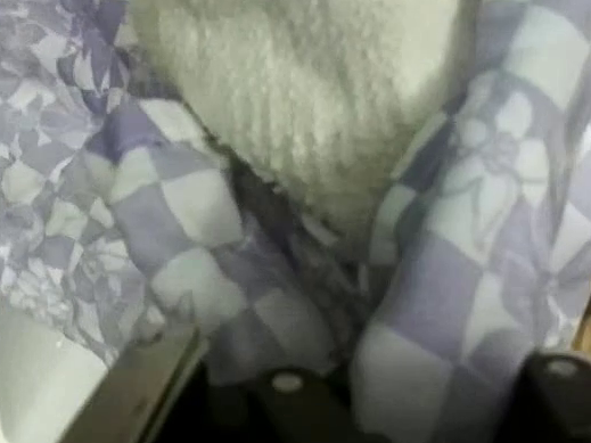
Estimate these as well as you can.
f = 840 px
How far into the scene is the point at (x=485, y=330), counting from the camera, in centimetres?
Roughly 12.6 centimetres.
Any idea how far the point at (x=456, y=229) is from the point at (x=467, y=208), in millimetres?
Roughly 4 millimetres.
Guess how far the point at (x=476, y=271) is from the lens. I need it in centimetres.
Roughly 12.6 centimetres.
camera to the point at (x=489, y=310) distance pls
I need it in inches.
Roughly 5.0 inches.
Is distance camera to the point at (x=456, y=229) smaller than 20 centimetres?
Yes.
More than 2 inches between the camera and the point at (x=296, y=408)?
Yes.
